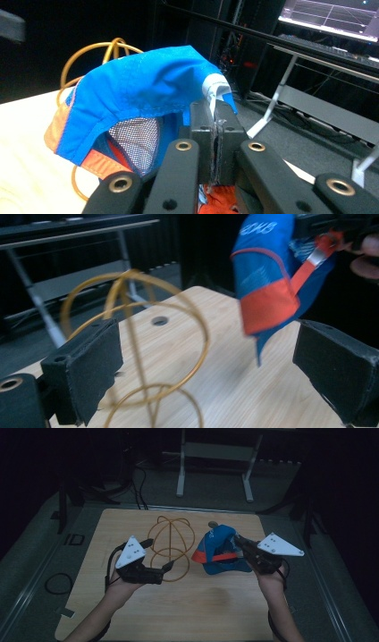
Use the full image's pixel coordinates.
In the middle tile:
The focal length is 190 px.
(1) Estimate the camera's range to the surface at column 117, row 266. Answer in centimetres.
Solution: roughly 174.3 cm
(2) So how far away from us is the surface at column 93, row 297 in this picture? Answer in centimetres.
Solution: roughly 200.9 cm
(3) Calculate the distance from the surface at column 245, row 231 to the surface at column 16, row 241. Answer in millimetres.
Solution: roughly 1033 mm
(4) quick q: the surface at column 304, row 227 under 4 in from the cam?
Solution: nope
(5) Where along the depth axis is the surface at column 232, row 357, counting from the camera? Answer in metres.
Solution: roughly 0.429 m
